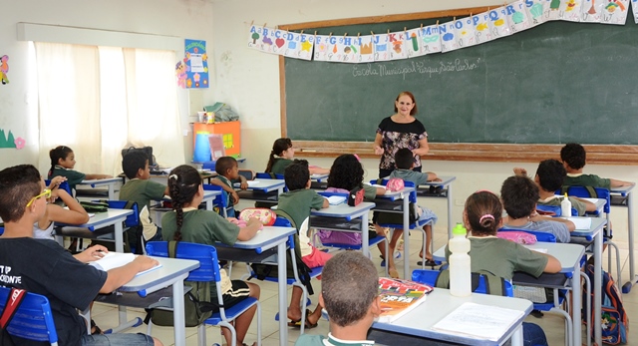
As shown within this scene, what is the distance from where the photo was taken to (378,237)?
5.16 metres

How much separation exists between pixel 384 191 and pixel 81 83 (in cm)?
402

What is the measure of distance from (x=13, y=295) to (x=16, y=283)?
0.11 metres

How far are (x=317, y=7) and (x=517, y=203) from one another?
17.5 feet

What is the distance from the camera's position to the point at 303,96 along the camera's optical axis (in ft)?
27.9

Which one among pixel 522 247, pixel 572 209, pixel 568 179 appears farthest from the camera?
pixel 568 179

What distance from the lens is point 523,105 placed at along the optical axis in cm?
715

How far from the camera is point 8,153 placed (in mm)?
6852

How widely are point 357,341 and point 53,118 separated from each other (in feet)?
20.2

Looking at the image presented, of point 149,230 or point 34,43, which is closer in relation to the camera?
point 149,230

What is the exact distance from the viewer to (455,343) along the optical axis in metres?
2.22

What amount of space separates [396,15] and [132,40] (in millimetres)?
3026

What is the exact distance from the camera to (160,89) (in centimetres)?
850

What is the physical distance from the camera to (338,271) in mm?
1980

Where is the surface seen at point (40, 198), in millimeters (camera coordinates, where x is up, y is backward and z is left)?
(-104, -2773, 1117)

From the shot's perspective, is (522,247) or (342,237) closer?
(522,247)

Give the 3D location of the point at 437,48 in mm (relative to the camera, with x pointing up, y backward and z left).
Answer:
(1353, -7516, -1283)

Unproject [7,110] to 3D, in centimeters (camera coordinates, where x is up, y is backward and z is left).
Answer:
(62, -685, 308)

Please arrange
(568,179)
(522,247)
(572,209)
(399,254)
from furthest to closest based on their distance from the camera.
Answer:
(399,254) → (568,179) → (572,209) → (522,247)

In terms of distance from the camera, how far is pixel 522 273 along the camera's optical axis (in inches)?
121

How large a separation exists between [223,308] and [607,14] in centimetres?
502

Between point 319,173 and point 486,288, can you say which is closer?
point 486,288

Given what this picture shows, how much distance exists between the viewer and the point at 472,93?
24.4 feet
